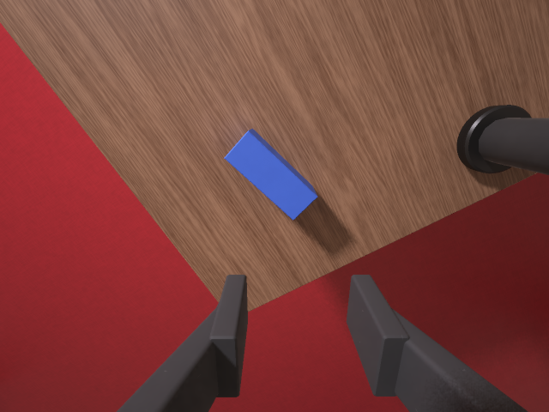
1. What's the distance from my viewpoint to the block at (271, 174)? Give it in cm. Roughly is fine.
33
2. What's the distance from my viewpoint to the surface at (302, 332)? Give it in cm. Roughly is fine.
135
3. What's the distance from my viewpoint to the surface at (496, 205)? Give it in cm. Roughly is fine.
113
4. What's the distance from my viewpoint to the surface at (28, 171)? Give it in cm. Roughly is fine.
110
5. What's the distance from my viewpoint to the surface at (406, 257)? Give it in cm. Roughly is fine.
121
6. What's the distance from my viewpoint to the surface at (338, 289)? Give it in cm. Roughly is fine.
127
